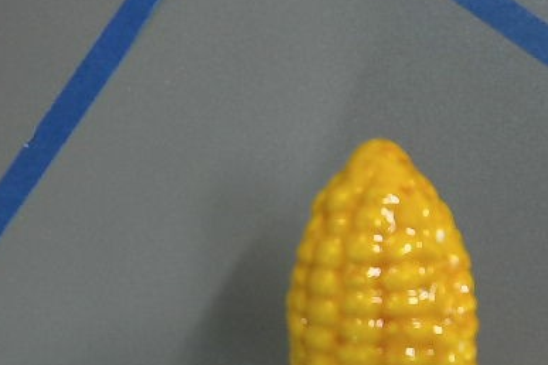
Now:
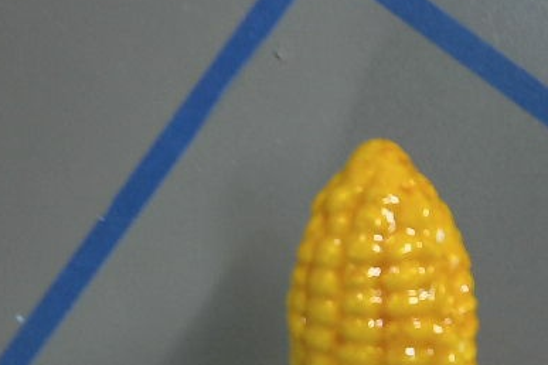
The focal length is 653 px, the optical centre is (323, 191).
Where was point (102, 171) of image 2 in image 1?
[27, 95]
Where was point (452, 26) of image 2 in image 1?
out of view
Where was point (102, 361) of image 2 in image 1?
[31, 299]
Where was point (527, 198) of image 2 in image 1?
[482, 117]
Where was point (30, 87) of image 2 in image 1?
out of view
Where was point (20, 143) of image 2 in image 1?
out of view
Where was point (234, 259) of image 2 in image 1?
[170, 188]
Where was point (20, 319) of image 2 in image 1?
out of view
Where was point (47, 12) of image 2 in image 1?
out of view
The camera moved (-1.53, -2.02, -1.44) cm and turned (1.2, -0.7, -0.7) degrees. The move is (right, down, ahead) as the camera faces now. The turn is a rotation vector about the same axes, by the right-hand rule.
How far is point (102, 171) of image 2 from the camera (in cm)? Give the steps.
Match in image 1: (27, 95)
Lens distortion: small
Without the rotation = (27, 95) rotated by (-1.2, 0.7, 0.7) degrees = (39, 106)
Shift in y = 106 − 171 = -65 px
Pixels from centre = 106 − 191 = -85 px
Depth = (focal length × move down − pixels from centre × move ahead) ÷ shift = (653 × (-2.02) − (-85) × (-1.44)) ÷ (-65) = (-1319.06 − 122.4) ÷ (-65) = -1441.46 ÷ (-65) = 22.2 cm
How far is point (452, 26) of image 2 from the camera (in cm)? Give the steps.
Match in image 1: out of view, so can't triangulate
Depth ≈ 21.3 cm
